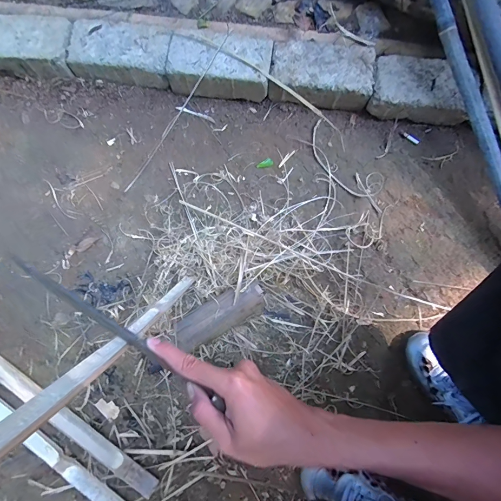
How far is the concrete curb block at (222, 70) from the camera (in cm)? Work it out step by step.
Endpoints: (167, 59), (269, 71)
True size ≈ 21.8 cm
Apparent size = √((269 − 167)² + (71 − 59)²) = 103 px
Focal length ≈ 320 px
Distance from the camera = focal length × true size / apparent size = 320 × 21.8 / 103 = 67.7 cm
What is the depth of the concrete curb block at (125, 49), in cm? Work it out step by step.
Endpoints: (69, 44), (166, 59)
True size ≈ 21.1 cm
Apparent size = √((166 − 69)² + (59 − 44)²) = 98 px
Distance from the camera = focal length × true size / apparent size = 320 × 21.1 / 98 = 68.9 cm
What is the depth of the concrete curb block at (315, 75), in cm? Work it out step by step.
Endpoints: (270, 68), (374, 82)
True size ≈ 22.3 cm
Apparent size = √((374 − 270)² + (82 − 68)²) = 105 px
Distance from the camera = focal length × true size / apparent size = 320 × 22.3 / 105 = 68.0 cm
